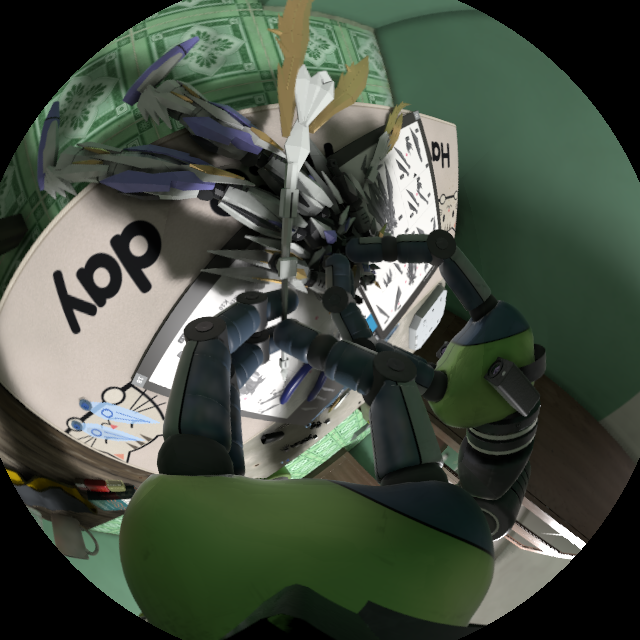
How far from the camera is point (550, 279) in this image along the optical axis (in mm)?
327

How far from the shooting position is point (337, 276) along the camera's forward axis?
0.121m

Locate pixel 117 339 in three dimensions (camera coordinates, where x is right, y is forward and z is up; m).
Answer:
(-0.135, 0.093, -0.013)

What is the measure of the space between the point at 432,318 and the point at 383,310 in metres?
0.211

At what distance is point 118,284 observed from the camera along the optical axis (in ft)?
0.270

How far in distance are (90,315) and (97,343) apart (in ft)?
0.069

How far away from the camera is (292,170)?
0.074 m

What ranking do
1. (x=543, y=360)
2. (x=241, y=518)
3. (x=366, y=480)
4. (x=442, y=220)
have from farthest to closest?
(x=366, y=480) > (x=442, y=220) > (x=543, y=360) > (x=241, y=518)

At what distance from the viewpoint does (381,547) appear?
0.64 inches

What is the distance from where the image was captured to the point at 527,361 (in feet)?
0.255

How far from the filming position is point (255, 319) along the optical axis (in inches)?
3.67

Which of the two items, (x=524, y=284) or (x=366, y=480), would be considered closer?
(x=524, y=284)

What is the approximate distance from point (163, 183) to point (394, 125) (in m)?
0.200

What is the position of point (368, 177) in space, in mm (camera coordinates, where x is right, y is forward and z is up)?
(41, 145, 120)

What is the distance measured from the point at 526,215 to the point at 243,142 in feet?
2.156

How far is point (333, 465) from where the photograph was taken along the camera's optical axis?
5.527ft

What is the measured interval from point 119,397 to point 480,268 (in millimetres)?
852

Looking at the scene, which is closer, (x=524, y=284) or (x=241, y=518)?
(x=241, y=518)

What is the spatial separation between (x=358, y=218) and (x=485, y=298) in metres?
0.108

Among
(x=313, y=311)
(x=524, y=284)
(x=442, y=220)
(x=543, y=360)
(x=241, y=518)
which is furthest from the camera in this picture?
(x=524, y=284)

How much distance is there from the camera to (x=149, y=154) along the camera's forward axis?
0.173ft

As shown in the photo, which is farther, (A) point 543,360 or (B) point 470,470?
(B) point 470,470

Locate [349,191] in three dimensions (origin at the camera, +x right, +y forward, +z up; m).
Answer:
(0.021, 0.131, 0.093)
